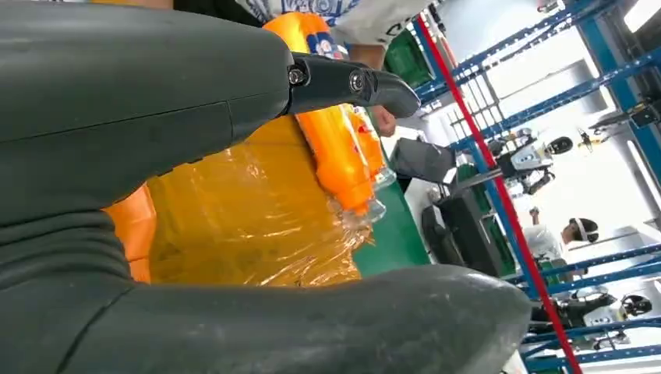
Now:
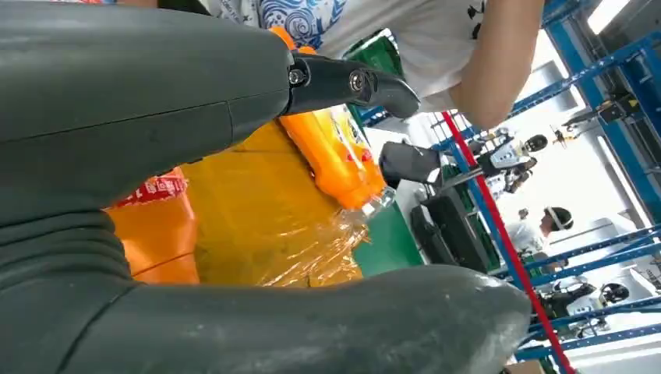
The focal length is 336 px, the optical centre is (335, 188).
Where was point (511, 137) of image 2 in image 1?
[534, 138]
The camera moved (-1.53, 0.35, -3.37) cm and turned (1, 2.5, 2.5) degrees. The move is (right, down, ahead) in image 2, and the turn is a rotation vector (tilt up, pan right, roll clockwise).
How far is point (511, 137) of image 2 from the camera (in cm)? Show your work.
In image 1: (534, 138)
Lens distortion: small
Corrected for the turn = (534, 138) rotated by (-1, -2.5, -2.5) degrees = (512, 137)
Disparity in x = 512 - 511 = 1 px, too small to triangulate
Depth by eye ≈ 193.5 cm
